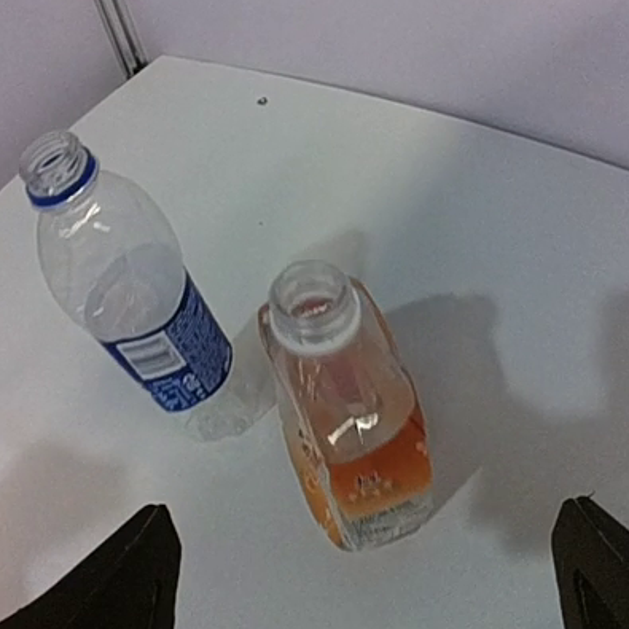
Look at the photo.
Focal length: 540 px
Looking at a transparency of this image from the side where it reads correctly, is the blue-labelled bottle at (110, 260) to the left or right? Left
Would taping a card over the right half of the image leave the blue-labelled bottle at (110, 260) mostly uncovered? Yes
